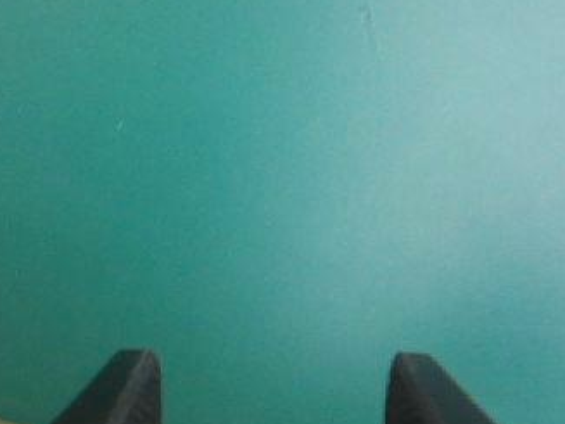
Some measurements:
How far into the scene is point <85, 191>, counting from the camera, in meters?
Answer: 0.306 m
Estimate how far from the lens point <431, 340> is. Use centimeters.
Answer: 26.9 cm
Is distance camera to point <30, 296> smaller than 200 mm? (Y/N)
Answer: N
